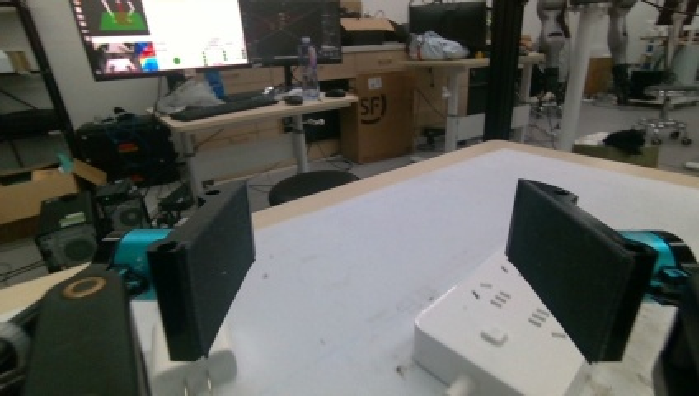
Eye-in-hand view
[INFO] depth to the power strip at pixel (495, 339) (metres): 0.207
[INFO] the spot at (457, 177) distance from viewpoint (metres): 0.543
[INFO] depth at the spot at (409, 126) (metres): 2.927
